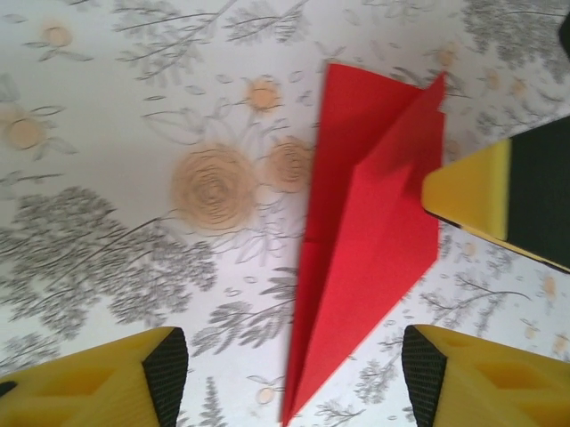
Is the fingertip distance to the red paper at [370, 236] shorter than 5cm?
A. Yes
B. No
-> B
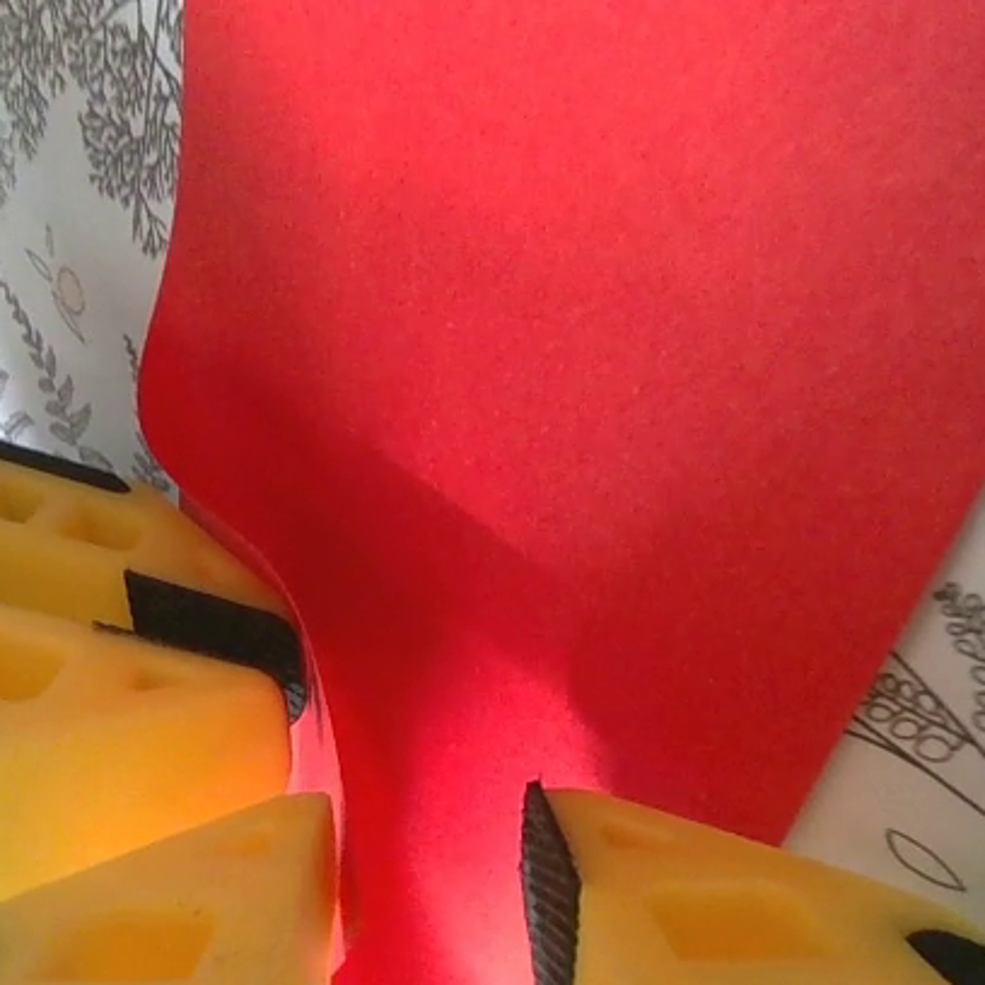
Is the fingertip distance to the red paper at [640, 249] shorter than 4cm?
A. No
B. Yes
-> A
